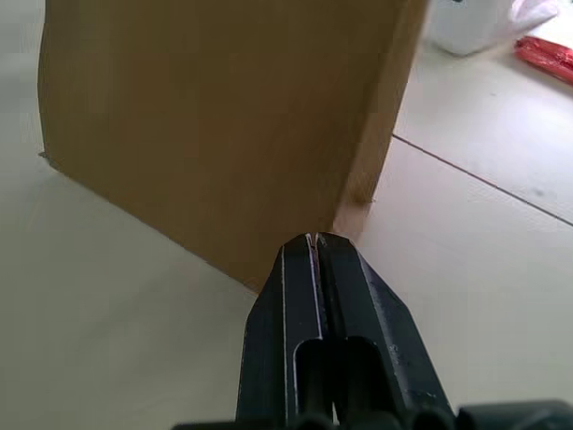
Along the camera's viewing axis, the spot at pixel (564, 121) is 33.4 cm out.
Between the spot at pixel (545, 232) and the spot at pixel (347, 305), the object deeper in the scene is the spot at pixel (545, 232).
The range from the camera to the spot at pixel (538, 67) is 38.9 cm.
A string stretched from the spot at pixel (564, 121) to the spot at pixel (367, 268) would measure 36.0 cm.
